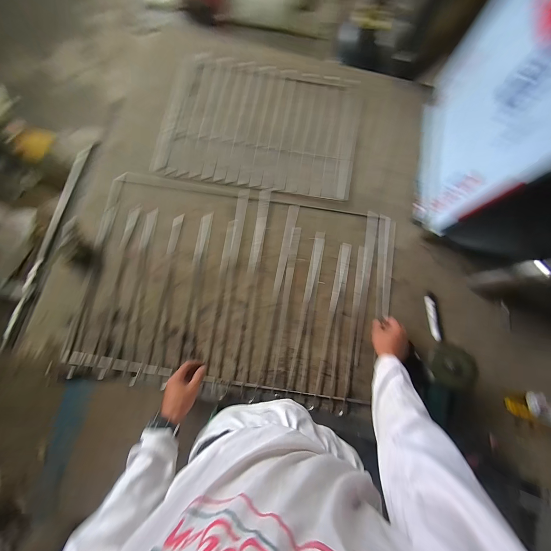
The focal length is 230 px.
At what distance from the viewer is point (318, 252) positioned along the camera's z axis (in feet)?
2.348

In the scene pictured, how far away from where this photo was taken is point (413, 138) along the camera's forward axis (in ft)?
2.589

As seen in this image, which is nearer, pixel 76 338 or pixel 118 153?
pixel 76 338

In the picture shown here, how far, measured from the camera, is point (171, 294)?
0.680m

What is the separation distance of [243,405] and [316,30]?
5.043 ft

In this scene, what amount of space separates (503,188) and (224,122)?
806mm

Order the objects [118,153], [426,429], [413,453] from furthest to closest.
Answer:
[118,153]
[426,429]
[413,453]

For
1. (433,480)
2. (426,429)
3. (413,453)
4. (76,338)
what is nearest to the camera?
(433,480)

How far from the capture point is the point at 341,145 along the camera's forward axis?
0.782 m

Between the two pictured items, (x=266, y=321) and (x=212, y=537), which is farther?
(x=266, y=321)

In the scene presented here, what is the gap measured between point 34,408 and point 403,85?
249.6cm

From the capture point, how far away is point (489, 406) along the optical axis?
0.667 meters

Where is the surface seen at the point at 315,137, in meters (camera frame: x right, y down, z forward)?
(0.137, -0.472, 0.789)

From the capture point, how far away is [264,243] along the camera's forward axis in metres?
0.710

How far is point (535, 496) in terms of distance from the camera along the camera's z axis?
1243 millimetres

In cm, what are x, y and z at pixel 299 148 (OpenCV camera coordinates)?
(8.2, -42.7, 77.9)

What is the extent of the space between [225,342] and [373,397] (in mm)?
393

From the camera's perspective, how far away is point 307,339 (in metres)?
0.665

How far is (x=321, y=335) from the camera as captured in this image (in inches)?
26.27

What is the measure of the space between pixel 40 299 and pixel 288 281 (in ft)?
2.362

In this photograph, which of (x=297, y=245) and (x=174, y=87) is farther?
(x=174, y=87)

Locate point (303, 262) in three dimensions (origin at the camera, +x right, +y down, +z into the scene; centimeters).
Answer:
(8.6, -4.1, 70.7)

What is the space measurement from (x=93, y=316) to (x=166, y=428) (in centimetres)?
41.0
